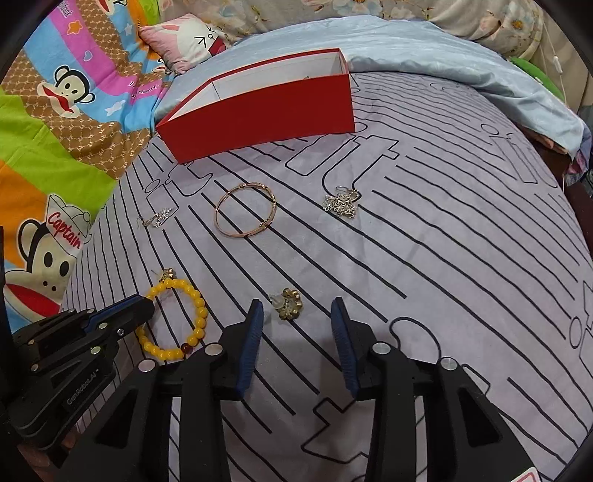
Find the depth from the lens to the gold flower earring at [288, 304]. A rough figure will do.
About 5in
